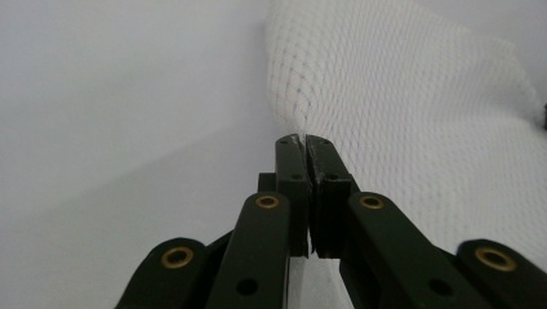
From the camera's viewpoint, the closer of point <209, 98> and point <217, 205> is point <217, 205>.
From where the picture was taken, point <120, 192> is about 136 mm away.
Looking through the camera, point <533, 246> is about 182 mm away.
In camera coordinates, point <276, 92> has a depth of 167 mm.
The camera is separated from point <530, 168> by 212 mm.
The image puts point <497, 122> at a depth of 227 mm.
